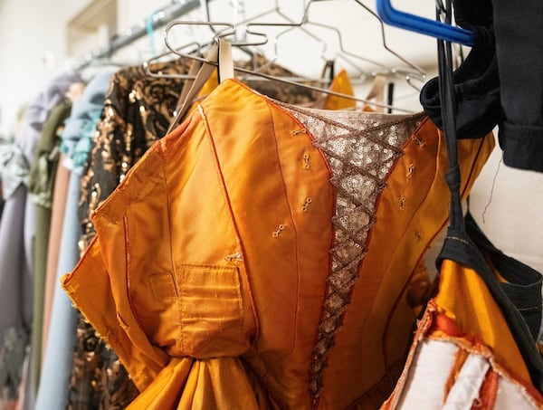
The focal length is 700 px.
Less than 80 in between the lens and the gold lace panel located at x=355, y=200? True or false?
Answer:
True
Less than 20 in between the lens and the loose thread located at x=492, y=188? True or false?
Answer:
False
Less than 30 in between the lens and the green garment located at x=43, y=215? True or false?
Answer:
False
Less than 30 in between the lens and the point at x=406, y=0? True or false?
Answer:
False
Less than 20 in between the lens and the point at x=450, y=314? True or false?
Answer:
False
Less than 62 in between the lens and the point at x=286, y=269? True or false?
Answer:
True
